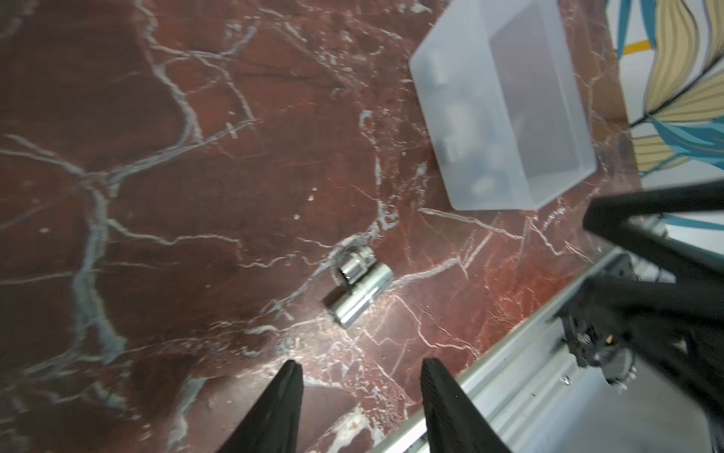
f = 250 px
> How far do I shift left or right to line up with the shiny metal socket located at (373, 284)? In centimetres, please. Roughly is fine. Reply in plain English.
It comes to 1 cm right.
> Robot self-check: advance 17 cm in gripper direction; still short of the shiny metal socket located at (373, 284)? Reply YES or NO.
NO.
